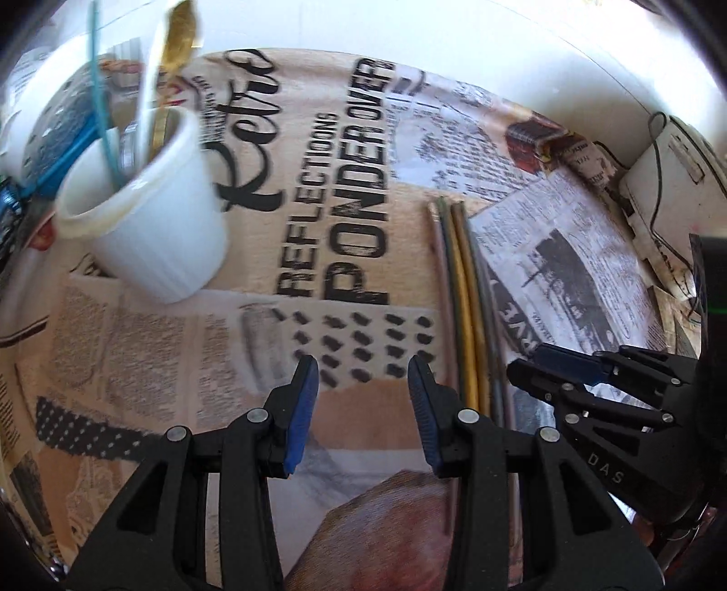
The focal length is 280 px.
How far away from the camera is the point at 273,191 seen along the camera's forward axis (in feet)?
0.634

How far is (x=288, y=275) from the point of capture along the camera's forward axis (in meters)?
0.167

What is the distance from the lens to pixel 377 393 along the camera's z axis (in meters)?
0.146

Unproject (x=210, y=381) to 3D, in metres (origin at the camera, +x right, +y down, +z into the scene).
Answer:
(-0.086, 0.049, 0.134)

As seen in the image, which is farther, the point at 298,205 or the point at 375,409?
the point at 298,205

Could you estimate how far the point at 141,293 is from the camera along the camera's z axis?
145 millimetres

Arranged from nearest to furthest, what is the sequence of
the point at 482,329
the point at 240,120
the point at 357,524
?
the point at 357,524 → the point at 482,329 → the point at 240,120

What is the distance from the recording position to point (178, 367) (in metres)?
0.133

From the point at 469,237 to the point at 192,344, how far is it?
0.655 ft

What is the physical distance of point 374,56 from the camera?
23.0cm

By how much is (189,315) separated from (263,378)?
6.2cm

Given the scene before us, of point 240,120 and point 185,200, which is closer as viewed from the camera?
point 185,200

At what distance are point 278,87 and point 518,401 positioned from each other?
38.1 cm

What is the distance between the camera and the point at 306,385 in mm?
103

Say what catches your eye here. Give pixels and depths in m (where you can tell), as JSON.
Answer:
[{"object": "newspaper-print cloth", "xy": [291, 254], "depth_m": 0.173}, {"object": "gold spoon", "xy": [180, 36]}, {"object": "white cup", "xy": [150, 213], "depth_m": 0.086}]

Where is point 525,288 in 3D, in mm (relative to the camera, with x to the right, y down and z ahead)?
(124, -3, 189)

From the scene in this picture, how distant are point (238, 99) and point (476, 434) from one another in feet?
1.211

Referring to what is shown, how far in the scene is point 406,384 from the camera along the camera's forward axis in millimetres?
150
